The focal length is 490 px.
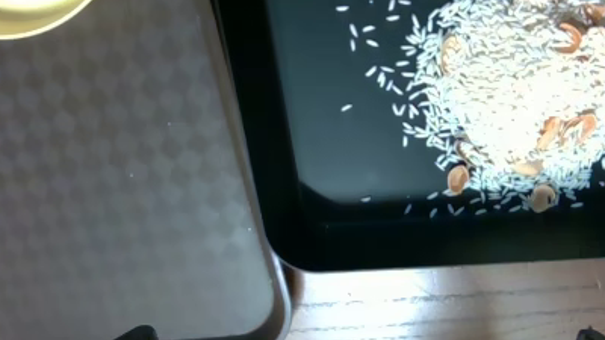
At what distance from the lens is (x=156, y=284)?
330mm

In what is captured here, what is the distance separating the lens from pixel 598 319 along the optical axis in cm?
26.5

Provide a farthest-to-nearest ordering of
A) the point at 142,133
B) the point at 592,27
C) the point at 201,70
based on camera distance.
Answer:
1. the point at 142,133
2. the point at 201,70
3. the point at 592,27

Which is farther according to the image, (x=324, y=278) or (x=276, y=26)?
(x=324, y=278)

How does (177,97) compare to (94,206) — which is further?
(94,206)

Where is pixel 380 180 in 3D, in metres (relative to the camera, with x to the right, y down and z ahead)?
(0.044, 0.006, 0.270)

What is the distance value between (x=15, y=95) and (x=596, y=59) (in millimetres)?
319

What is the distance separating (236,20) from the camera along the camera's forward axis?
9.68 inches

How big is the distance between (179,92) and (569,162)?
21.3 cm

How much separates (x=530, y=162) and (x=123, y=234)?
0.814ft

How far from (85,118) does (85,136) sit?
0.011m

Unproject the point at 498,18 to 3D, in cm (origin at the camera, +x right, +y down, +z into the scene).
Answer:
(9.3, -7.2, 22.6)

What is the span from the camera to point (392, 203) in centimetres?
27.2

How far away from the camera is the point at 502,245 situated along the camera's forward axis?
242 mm

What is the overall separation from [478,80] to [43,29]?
0.757 feet

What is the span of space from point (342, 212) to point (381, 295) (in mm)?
59

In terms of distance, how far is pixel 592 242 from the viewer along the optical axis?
0.747 feet

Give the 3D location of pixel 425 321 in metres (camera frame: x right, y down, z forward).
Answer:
(0.076, 0.093, 0.292)

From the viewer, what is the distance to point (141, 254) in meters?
0.325

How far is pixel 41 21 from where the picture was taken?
28.4 centimetres

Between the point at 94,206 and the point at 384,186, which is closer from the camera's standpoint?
the point at 384,186

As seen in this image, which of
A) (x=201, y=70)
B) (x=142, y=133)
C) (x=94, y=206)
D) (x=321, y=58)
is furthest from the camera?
(x=94, y=206)

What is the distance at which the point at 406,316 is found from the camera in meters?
0.294
